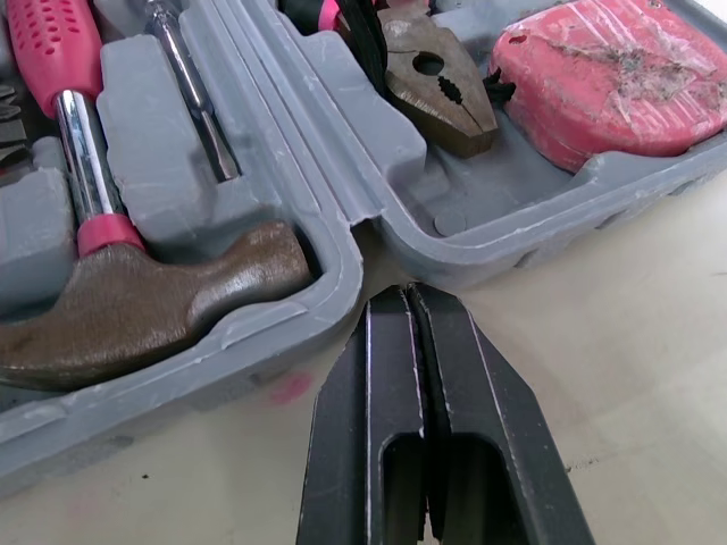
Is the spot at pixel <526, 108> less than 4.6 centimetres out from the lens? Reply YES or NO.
NO.

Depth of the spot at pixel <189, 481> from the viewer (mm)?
Roughly 85 millimetres.

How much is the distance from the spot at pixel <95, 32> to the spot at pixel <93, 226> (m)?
Roughly 0.07 metres.

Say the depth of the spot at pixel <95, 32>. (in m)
Roughly 0.13 metres.

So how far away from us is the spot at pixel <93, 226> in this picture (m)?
Roughly 0.09 metres.

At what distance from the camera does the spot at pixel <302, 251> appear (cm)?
Roughly 9 centimetres.

